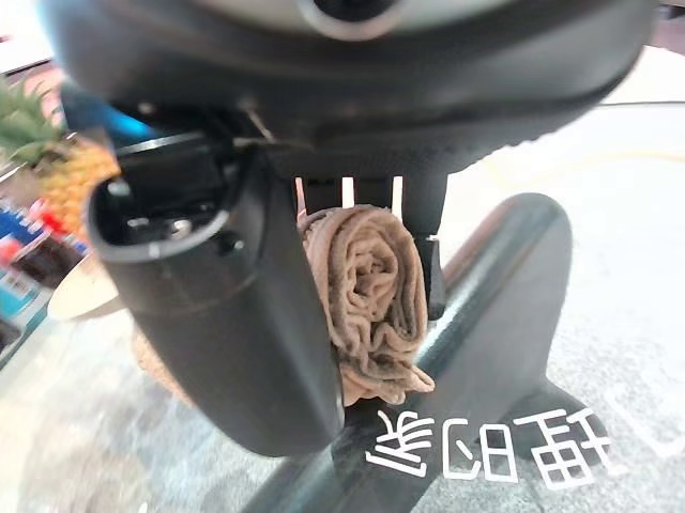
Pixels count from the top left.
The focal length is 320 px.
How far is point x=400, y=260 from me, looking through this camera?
Around 10 cm.
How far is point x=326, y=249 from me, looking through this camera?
Around 9 cm.
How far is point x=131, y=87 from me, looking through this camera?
Around 5 cm.
